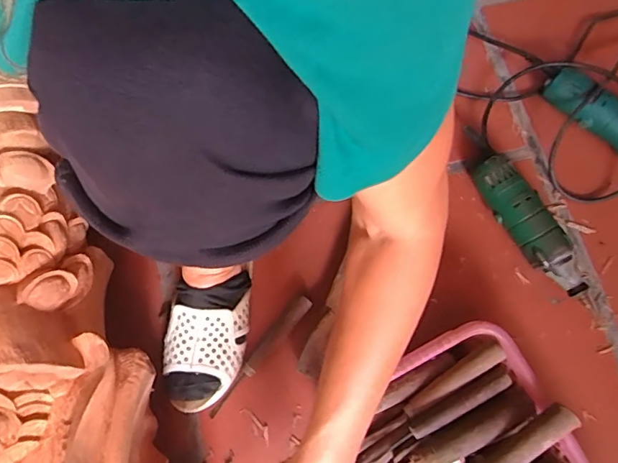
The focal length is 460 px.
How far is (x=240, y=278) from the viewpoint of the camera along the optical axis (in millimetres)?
528

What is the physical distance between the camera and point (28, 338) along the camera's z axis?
0.369 meters

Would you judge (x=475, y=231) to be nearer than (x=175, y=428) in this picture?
No

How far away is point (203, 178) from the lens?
0.500 feet

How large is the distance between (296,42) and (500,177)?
50.0 centimetres

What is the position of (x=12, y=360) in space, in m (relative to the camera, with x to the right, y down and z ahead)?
(-0.231, 0.101, 0.353)

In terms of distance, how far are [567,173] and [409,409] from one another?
0.452 meters

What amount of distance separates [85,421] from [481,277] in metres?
0.448

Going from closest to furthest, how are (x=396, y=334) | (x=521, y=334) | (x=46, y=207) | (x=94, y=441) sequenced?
1. (x=396, y=334)
2. (x=94, y=441)
3. (x=46, y=207)
4. (x=521, y=334)

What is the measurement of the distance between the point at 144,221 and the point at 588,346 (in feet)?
1.923

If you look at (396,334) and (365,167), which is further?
(396,334)

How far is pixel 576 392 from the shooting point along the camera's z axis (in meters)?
0.555

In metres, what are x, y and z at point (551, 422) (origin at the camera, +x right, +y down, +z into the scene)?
(0.228, 0.180, 0.441)

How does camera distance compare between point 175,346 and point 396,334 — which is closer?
point 396,334

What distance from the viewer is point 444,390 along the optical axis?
0.470 meters

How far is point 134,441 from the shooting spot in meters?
0.415

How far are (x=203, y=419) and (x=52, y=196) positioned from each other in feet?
0.959

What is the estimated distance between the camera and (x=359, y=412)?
1.139ft

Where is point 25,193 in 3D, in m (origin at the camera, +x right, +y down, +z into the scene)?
(-0.254, -0.034, 0.405)

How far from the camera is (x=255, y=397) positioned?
530 millimetres

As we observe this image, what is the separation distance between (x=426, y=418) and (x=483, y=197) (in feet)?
0.946

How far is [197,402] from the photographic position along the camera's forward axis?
1.654 feet

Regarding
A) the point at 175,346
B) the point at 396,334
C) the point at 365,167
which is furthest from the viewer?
the point at 175,346
